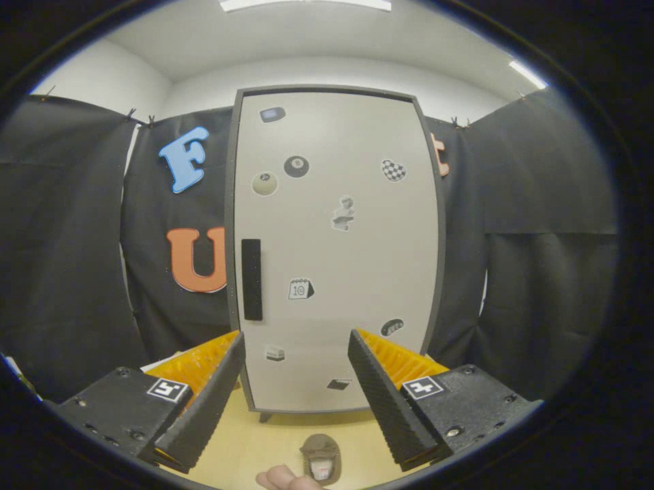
The spot at pixel (223,329) is at a depth of 80.0 centimeters.
As the crow flies, the spot at pixel (223,329) to the spot at pixel (361,278) is 75.6 centimeters.
Comparing the spot at pixel (361,278) with the spot at pixel (148,141), the object at greater depth is the spot at pixel (148,141).
